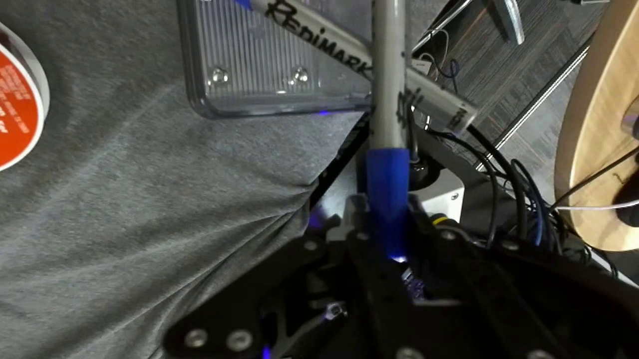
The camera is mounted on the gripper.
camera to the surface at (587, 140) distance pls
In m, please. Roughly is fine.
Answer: around 0.52 m
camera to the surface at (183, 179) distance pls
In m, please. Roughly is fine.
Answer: around 0.29 m
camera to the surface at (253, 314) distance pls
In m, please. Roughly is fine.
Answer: around 0.09 m
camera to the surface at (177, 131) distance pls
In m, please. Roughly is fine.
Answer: around 0.26 m
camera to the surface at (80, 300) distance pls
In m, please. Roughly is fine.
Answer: around 0.31 m
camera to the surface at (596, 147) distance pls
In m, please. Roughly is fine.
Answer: around 0.53 m
